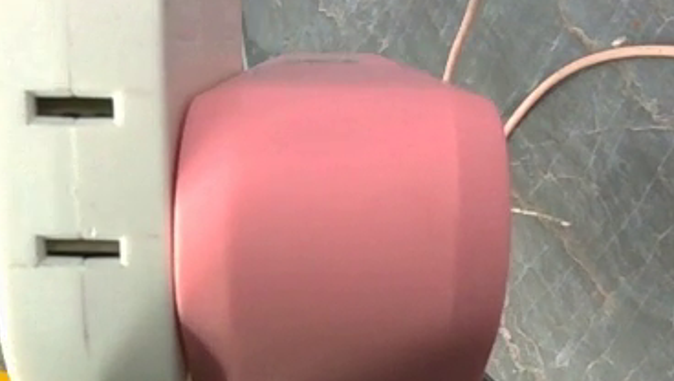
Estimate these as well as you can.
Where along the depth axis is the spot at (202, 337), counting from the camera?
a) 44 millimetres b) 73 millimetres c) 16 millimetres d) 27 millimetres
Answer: b) 73 millimetres
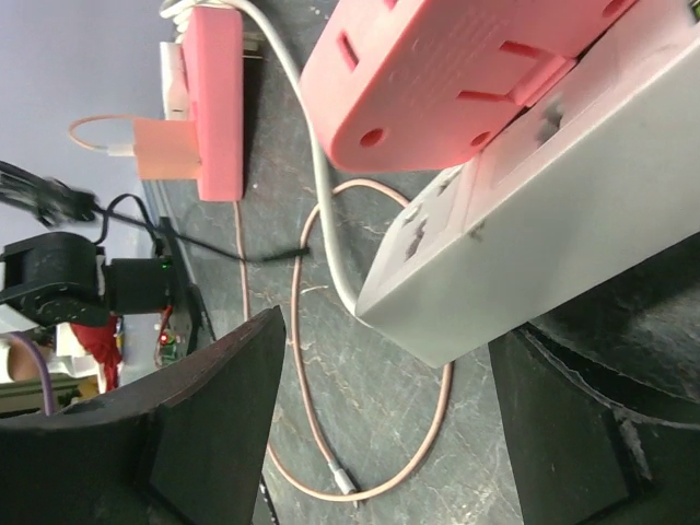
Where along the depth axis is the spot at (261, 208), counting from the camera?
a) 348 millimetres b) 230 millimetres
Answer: a) 348 millimetres
